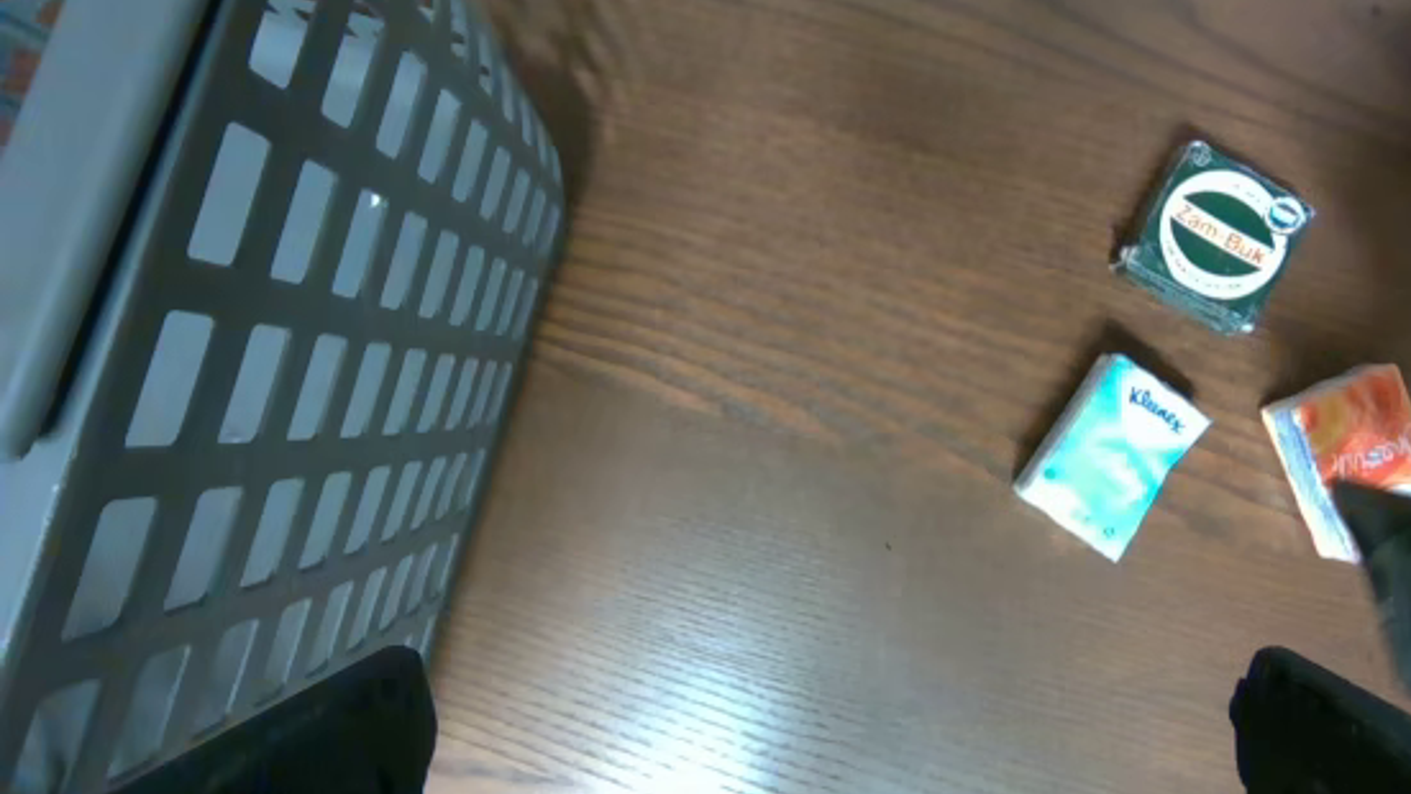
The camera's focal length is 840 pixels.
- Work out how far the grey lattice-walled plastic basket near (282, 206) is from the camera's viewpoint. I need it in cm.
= 17.0
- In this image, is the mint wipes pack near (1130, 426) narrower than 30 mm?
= no
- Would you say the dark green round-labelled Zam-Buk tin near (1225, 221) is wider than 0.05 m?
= yes
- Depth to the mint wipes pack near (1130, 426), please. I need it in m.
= 0.348
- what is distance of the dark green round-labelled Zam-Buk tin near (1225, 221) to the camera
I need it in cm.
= 35.9
